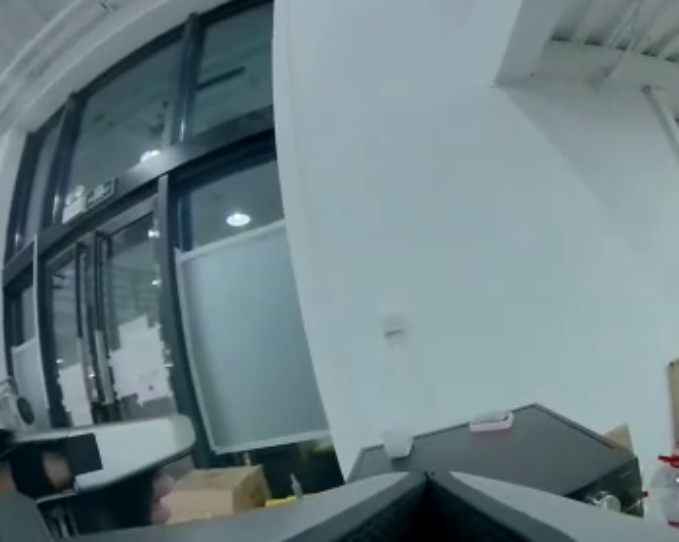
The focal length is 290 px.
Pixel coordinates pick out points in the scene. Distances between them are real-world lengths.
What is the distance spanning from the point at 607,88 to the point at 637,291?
1255mm

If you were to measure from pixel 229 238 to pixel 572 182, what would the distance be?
1885mm

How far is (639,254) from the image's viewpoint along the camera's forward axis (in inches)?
38.42

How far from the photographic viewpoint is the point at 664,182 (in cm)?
100.8

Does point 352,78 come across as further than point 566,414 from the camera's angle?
Yes

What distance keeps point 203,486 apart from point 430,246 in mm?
1522

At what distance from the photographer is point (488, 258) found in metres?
1.146

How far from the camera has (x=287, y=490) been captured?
146.9 cm

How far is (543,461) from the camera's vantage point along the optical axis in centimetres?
39.3

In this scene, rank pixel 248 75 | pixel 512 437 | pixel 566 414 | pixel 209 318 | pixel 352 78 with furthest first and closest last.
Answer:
pixel 248 75 → pixel 209 318 → pixel 352 78 → pixel 566 414 → pixel 512 437

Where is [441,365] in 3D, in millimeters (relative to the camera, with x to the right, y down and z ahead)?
(405, 383, 1105)

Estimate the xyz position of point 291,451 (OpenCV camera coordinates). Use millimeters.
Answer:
(-315, 979, 1504)

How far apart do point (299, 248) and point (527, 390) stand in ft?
3.825

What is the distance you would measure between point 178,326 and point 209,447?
73.5 centimetres

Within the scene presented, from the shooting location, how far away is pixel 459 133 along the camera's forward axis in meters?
1.293

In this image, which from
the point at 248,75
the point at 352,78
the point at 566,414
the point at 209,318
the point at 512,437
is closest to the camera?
the point at 512,437

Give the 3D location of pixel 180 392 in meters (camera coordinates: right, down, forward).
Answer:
(-0.968, 0.663, 1.647)

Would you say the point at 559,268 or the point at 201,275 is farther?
the point at 201,275

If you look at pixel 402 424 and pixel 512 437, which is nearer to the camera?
pixel 512 437

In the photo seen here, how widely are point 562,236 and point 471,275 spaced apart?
0.487 meters

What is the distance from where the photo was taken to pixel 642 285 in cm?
94.0

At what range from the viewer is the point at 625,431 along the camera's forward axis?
782 mm

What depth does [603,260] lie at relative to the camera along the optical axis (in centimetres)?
101.8
